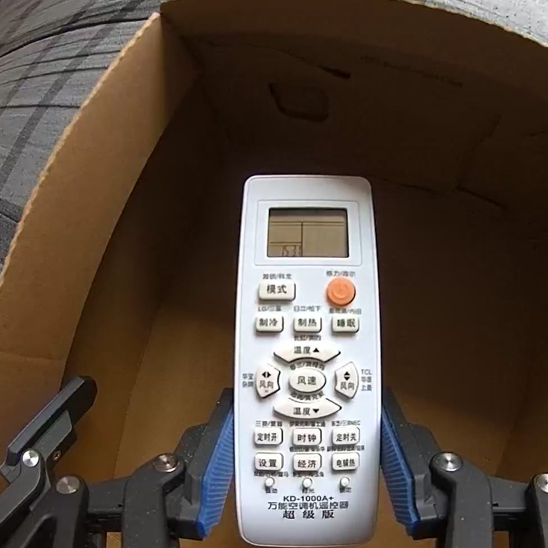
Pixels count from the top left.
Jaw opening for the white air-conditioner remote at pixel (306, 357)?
4.6 centimetres
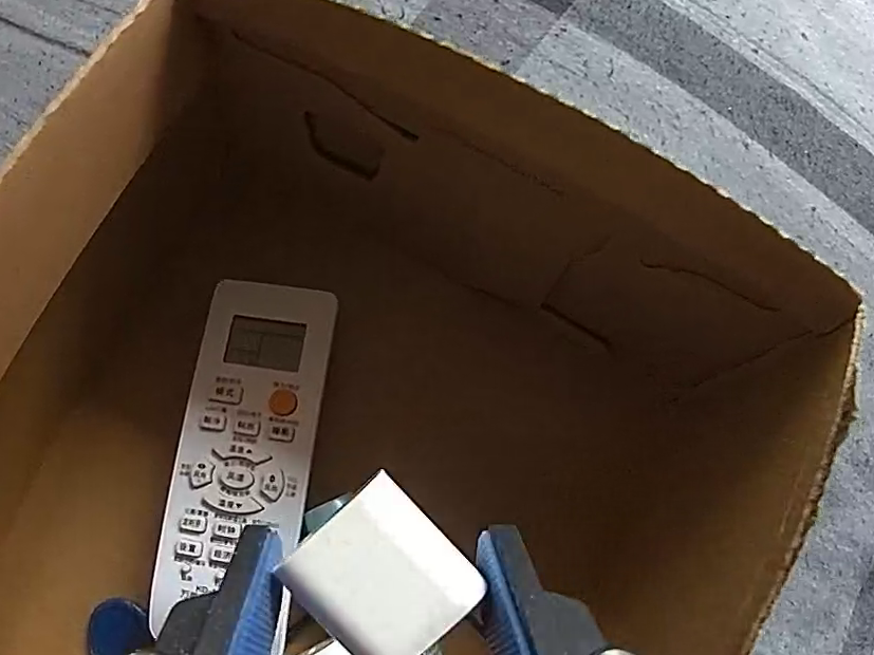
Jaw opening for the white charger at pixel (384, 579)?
3.0 centimetres
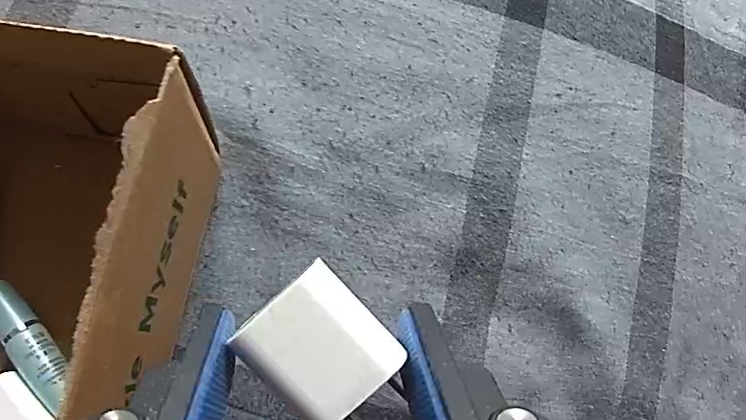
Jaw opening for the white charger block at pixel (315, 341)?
2.8 centimetres
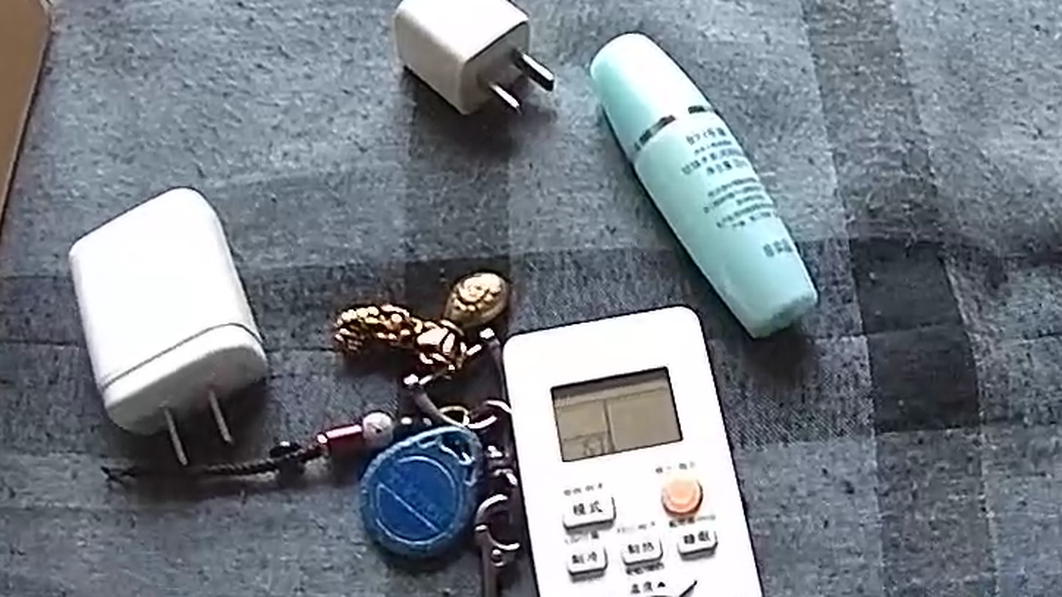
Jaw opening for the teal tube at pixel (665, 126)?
2.5 centimetres
